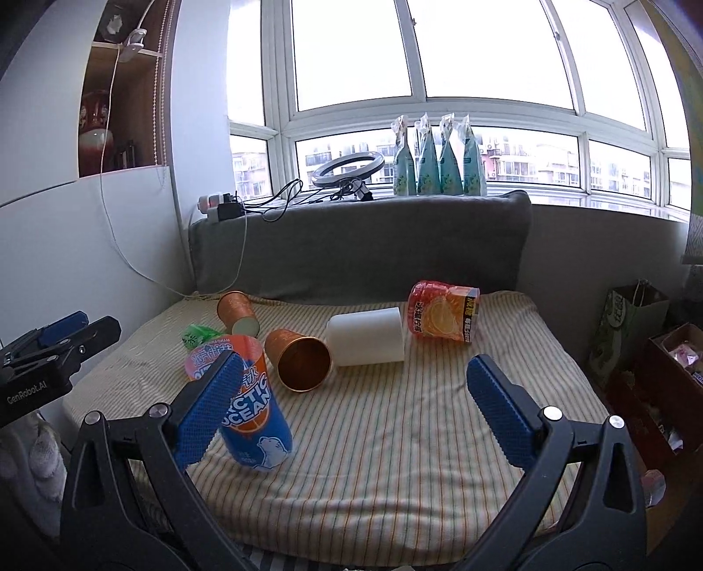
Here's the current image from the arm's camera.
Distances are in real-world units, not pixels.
### Checking: how far is the spot at pixel <207, 311> from the spot at pixel <504, 303>?
61.4 centimetres

### If I'm looking through this camera, how far away is the red-orange cup at <443, 317>?
33.9 centimetres

